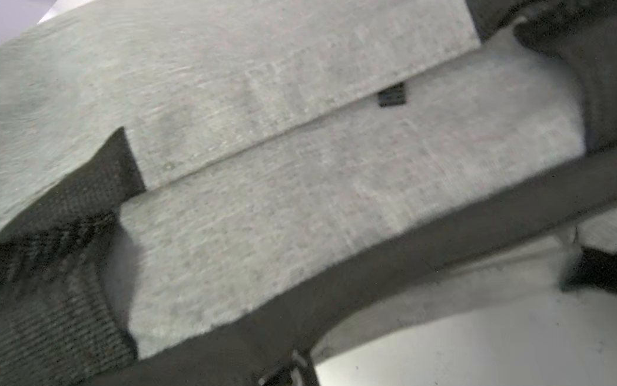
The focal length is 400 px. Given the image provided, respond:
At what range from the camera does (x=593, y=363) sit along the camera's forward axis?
20.0cm

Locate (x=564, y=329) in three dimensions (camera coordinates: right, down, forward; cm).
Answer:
(12.1, 5.9, 20.6)

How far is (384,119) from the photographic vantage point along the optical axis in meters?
0.096

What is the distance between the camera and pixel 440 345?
8.33 inches

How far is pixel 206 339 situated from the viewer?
89 mm

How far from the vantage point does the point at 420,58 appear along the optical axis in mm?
95

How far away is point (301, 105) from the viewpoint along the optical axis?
9.7 cm

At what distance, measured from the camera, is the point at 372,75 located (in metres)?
0.096

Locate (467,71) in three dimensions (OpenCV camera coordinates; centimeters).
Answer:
(3.7, -2.7, 9.4)

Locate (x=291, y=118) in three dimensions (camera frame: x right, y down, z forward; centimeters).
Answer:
(-0.5, -1.8, 9.7)

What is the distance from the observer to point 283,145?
9.8 cm

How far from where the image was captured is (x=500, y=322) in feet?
0.693
